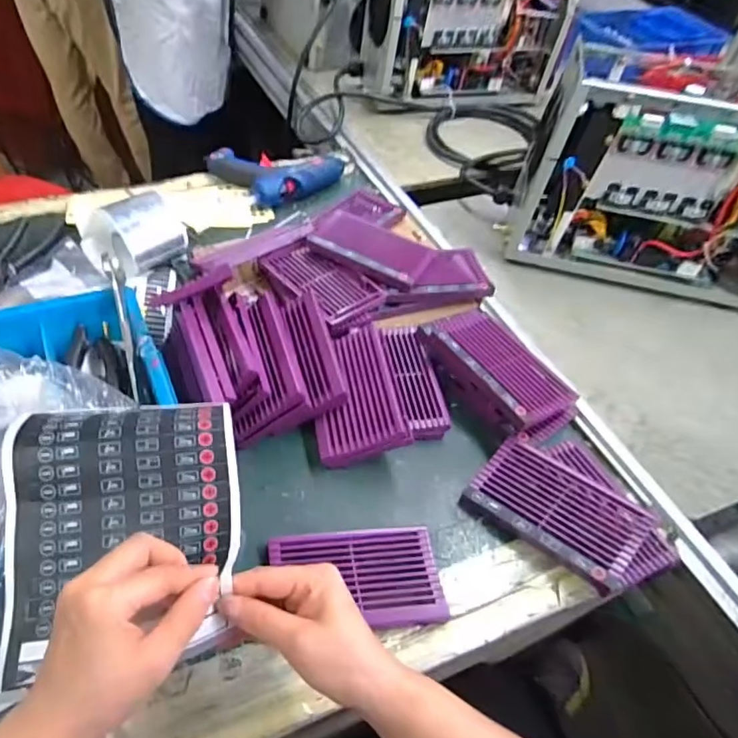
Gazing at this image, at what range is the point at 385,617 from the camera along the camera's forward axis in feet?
1.379

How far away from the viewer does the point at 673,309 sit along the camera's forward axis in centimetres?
80.2

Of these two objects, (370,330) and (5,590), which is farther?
(370,330)

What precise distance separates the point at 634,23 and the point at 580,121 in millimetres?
1003

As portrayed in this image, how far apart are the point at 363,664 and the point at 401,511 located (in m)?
0.232

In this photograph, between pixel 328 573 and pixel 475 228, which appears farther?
pixel 475 228

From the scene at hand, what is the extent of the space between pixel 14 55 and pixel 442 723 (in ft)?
7.684

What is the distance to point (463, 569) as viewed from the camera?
47.2 cm

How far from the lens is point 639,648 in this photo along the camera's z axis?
1015mm

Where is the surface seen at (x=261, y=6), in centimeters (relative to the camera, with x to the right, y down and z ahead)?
(-28.8, -89.7, 143.7)

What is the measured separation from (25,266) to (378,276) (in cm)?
46.3

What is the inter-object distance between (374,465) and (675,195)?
1.807 feet

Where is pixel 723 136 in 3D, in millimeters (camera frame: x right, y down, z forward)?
(407, -261, 717)

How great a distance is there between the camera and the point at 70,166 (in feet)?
6.792

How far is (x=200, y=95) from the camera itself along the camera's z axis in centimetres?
139.1

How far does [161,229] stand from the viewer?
0.675 meters

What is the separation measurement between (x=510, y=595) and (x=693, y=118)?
621 mm

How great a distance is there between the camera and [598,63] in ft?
2.700

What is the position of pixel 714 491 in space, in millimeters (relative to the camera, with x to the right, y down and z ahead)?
(375, 142, 611)

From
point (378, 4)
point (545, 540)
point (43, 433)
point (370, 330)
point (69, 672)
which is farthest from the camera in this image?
point (378, 4)

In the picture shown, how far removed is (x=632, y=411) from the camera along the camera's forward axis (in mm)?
681

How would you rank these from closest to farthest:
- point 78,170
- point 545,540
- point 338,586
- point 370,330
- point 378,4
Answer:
1. point 338,586
2. point 545,540
3. point 370,330
4. point 378,4
5. point 78,170

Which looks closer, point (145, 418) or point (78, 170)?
point (145, 418)
